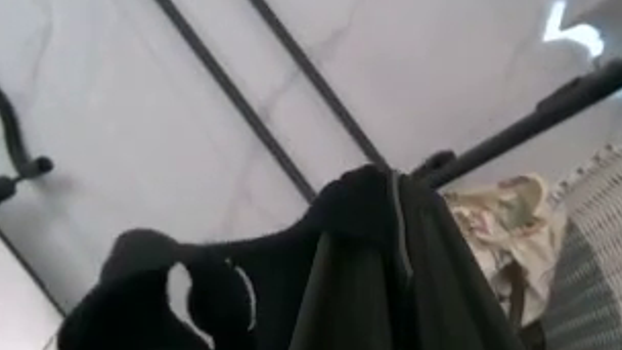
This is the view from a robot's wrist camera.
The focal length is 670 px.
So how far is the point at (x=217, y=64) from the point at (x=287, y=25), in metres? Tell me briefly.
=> The distance from the point at (x=217, y=64) to the point at (x=287, y=25) is 0.157 m.
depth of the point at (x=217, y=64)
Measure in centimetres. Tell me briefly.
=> The range from the camera to the point at (x=217, y=64) is 107.8 cm.
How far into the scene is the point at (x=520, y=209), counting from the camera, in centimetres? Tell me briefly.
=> The distance between the lens and the point at (x=520, y=209) is 58.3 cm.
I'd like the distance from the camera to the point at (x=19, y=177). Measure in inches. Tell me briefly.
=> Along the camera's viewing axis, the point at (x=19, y=177) is 33.4 in out.
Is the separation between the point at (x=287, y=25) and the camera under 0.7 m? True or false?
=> false
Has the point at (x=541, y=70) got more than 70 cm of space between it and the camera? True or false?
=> true
